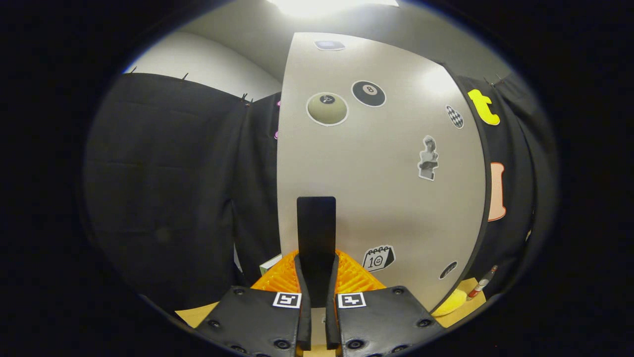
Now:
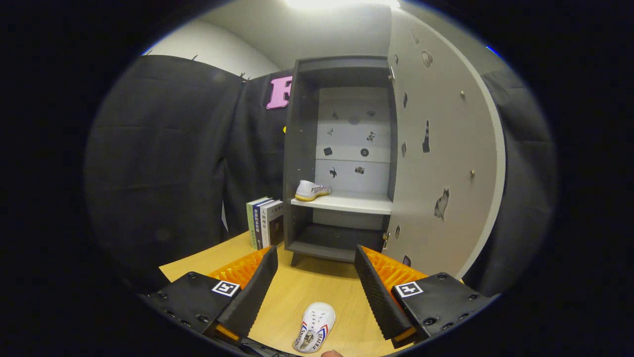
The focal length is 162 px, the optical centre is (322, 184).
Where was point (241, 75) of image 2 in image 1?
[243, 97]
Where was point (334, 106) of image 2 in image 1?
hidden
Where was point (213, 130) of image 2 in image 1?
[215, 166]
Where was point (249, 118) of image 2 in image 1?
[255, 150]
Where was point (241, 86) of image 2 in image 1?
[244, 109]
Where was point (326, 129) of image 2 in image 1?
hidden
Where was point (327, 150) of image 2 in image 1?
hidden
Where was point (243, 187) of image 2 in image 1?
[256, 233]
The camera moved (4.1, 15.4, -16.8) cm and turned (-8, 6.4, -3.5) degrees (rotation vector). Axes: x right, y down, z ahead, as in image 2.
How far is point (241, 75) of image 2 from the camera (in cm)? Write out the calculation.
Same point in image 1: (243, 97)
Lens distortion: too large to triangulate
Depth ≈ 100.6 cm
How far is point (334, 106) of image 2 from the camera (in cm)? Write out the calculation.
Same point in image 1: hidden, so can't triangulate
Depth ≈ 68.7 cm
